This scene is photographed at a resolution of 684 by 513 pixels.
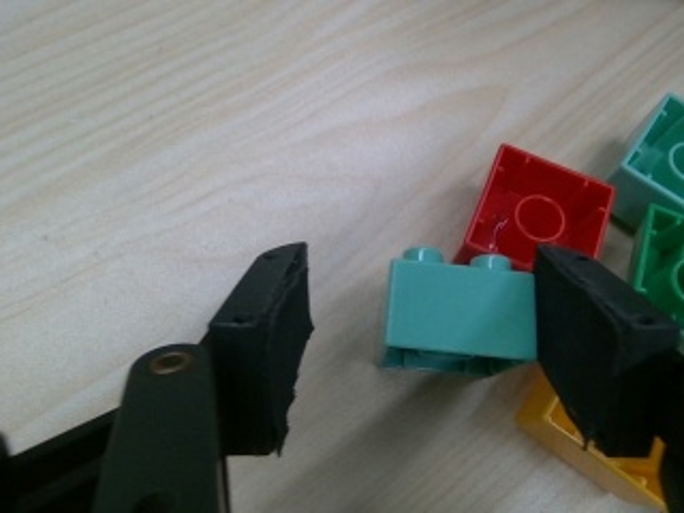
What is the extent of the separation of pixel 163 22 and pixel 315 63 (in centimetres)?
5.5

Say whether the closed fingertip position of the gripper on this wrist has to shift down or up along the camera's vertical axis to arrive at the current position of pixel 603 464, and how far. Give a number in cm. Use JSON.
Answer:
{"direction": "down", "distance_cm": 3.6}

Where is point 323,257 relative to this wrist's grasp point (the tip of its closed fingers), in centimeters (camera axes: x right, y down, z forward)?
(-2.4, -0.7, 2.1)

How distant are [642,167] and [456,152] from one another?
5.6cm

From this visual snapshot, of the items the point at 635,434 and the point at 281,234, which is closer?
the point at 635,434

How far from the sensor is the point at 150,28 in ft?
0.539

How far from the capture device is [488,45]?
0.160m

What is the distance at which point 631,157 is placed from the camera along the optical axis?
0.392ft

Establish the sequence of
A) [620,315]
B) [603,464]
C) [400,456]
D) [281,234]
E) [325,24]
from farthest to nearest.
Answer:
[325,24], [281,234], [400,456], [603,464], [620,315]

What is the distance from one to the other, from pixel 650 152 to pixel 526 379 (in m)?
0.081

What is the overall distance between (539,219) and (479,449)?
0.200 ft

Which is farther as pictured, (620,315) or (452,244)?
(452,244)

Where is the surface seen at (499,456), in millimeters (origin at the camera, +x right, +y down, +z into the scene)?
(40, 50, 114)

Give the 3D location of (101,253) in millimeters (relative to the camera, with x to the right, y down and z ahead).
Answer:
(-67, -1, 135)

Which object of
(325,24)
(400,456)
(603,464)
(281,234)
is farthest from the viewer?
(325,24)

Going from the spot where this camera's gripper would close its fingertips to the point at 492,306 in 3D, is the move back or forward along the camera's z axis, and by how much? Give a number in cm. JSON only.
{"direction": "back", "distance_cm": 2.8}

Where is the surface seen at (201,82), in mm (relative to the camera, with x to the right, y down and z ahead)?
(-45, -57, 156)

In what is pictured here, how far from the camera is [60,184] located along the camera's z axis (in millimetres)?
143

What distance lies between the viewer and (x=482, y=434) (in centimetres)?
11.6

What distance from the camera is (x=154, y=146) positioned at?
147 mm

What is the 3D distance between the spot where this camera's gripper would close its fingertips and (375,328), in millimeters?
21

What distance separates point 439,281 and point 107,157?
0.371ft

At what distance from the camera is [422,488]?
0.367 ft

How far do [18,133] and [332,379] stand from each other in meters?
0.122

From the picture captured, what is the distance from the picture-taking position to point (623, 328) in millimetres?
61

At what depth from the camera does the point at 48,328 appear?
12.8cm

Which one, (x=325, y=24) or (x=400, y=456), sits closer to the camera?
(x=400, y=456)
